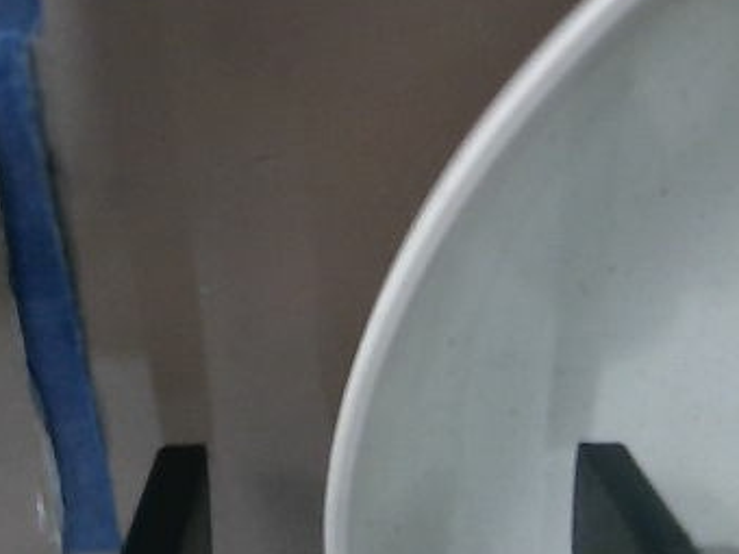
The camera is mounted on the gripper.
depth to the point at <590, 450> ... 151 mm
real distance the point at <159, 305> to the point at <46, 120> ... 32 mm
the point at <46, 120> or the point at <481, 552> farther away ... the point at <481, 552>
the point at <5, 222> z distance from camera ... 133 mm
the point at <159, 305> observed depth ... 145 mm
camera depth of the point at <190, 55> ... 128 mm
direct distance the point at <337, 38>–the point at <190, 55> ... 19 mm
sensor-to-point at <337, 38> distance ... 131 mm
